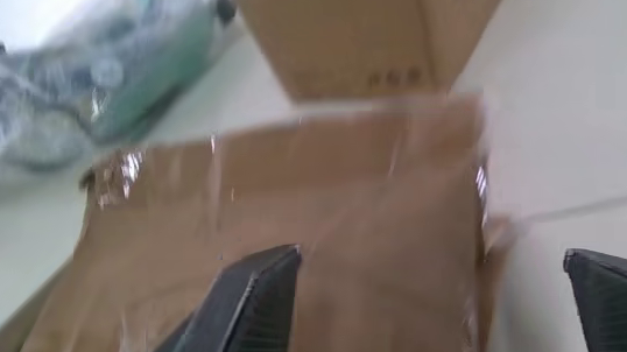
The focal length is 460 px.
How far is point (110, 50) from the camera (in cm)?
38.6
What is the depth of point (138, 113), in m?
0.380
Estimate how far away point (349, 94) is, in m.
0.290
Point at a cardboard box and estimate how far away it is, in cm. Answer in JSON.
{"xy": [361, 14], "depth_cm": 24.5}
